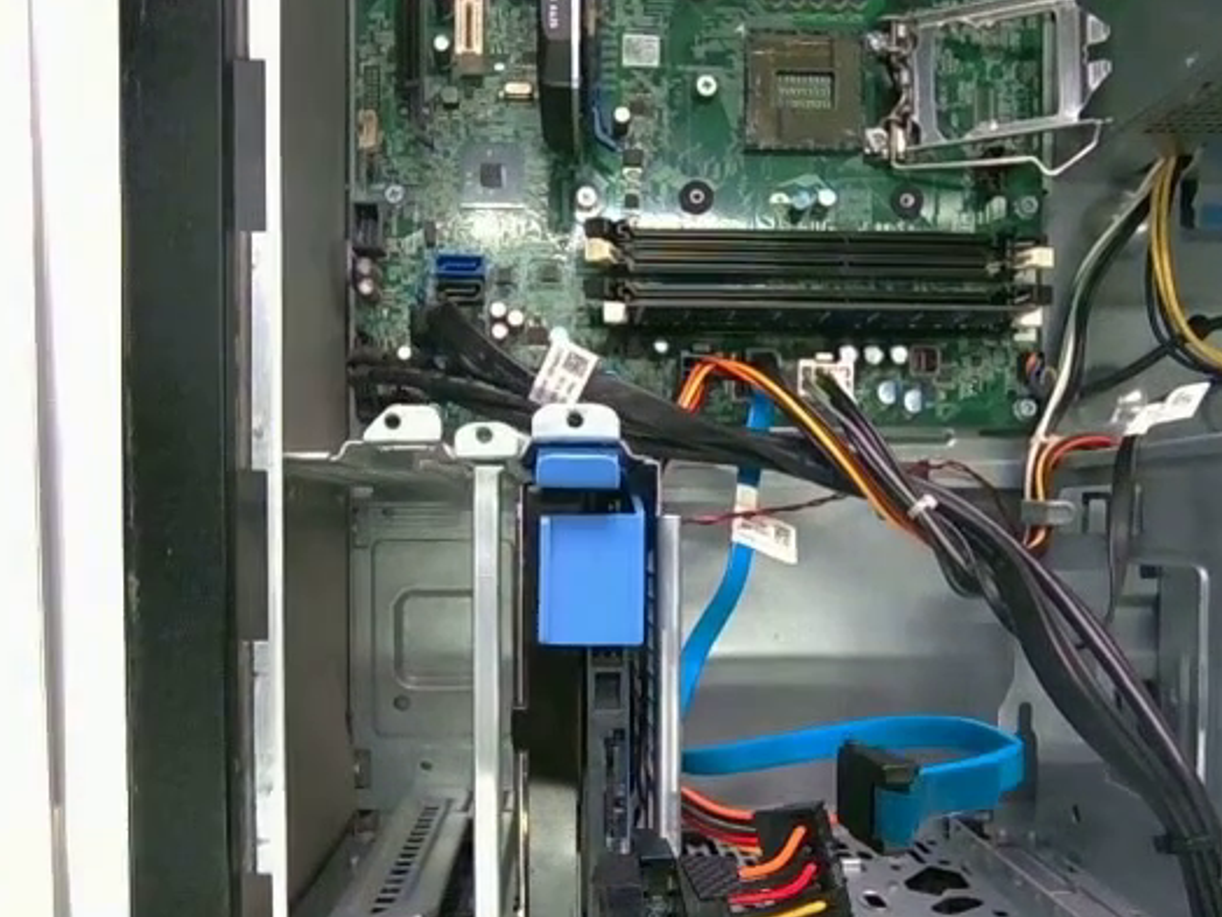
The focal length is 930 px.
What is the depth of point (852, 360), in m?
0.318
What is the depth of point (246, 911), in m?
0.174
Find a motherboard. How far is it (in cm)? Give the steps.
Pixel: (635, 166)
Opposite edges: (353, 200), (1043, 200)
Span in pixels = 1043 - 353 = 690 px
True span ≈ 24.5 cm
Distance from the camera = focal length * true span / span in pixels = 930 * 24.5 / 690 = 33.0 cm
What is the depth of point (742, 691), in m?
0.350
